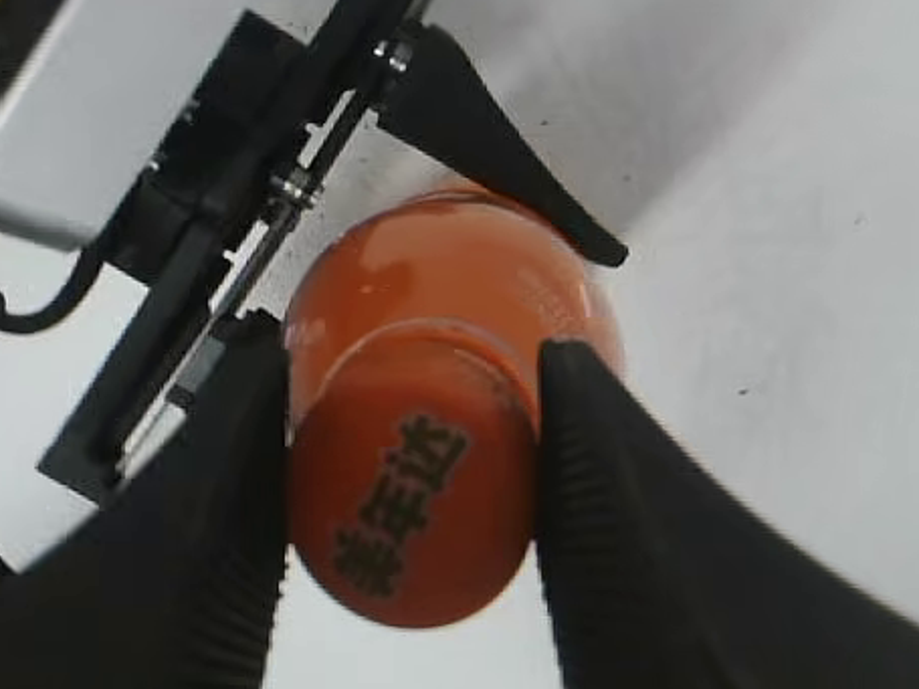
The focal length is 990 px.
**Can I get the width of the small round orange plastic cap, in inches? No need to be exact. Say it as you would aloud.**
One inch.

**depth of the small round orange plastic cap
(in inches) No need to be exact. Say it as you would aloud.**
Four inches.

